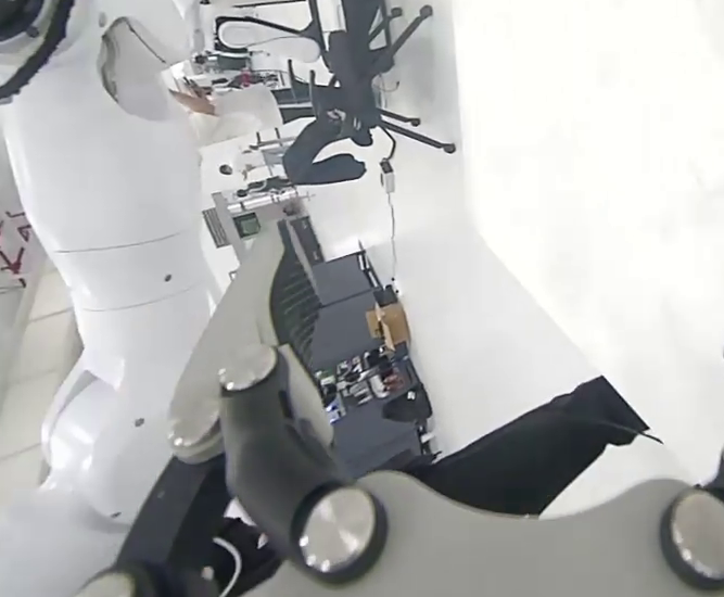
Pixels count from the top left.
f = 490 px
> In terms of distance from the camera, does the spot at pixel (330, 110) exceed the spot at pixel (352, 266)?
no
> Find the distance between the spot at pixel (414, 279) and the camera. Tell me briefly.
Maybe 4.07 metres.
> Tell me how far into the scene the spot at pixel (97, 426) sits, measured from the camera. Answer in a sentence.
That's 0.45 metres.
